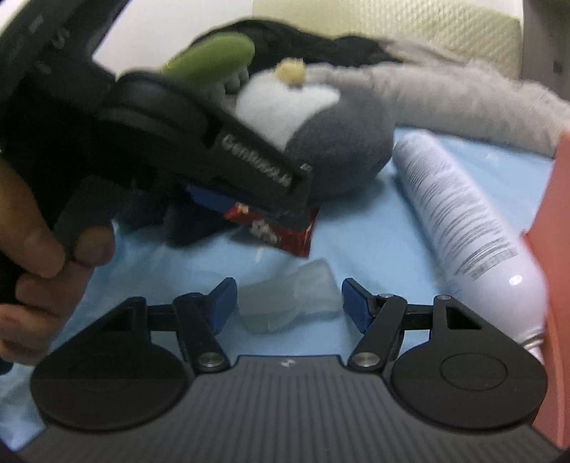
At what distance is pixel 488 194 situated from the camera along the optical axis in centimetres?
23.7

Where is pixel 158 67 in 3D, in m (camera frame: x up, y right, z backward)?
(1.008, -0.860, -1.370)

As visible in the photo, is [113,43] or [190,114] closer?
[190,114]

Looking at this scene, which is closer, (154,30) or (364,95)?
(364,95)

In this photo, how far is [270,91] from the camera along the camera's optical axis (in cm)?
21.0

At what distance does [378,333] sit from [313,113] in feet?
0.552

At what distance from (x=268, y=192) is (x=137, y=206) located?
15.1cm

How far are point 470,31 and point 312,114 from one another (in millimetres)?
1696

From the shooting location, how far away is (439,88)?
339 millimetres

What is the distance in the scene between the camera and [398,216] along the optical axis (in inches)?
8.81

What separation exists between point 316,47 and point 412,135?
12.38 inches

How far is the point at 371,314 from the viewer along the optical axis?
92 millimetres

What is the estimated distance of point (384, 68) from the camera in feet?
1.283

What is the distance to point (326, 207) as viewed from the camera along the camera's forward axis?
0.238m

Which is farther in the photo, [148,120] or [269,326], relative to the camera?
[269,326]

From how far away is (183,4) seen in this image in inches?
49.93

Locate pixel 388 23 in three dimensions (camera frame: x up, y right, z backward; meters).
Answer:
(1.193, 0.596, -1.190)
